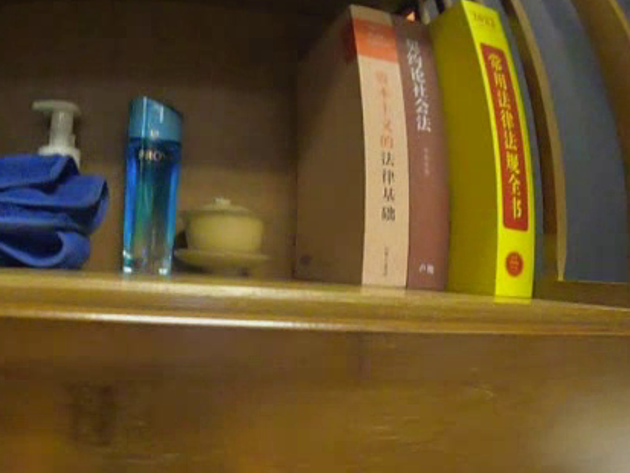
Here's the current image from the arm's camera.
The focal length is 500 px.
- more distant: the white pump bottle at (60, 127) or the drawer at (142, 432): white pump bottle
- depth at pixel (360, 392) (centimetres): 15.8
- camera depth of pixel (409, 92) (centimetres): 41.6
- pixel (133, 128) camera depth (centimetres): 45.3
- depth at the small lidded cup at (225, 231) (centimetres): 44.4
